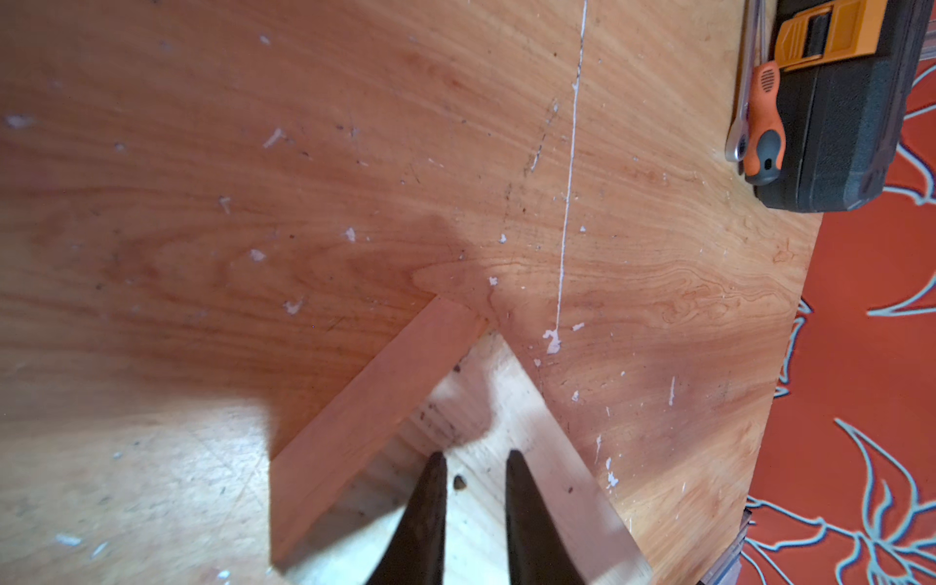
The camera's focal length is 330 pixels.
To face the wood block at (482,415) head-on, the hand should translate 3 millimetres to the right and 9 millimetres up.
To face the black tool case at (843,100) head-on, the hand should translate 278 millimetres to the right and 92 millimetres up.
To face the orange-handled screwdriver at (768,137) head-on, the hand should translate 229 millimetres to the right and 68 millimetres up.
The orange-handled screwdriver at (768,137) lies ahead of the gripper tips, along the gripper axis, by 212 millimetres.
To be level with the wood block at (482,415), the gripper must still advance 10 millimetres.
